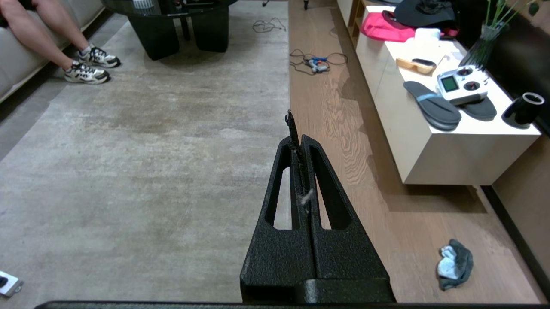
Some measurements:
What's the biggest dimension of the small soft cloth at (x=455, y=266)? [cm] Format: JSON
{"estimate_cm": 18.9}
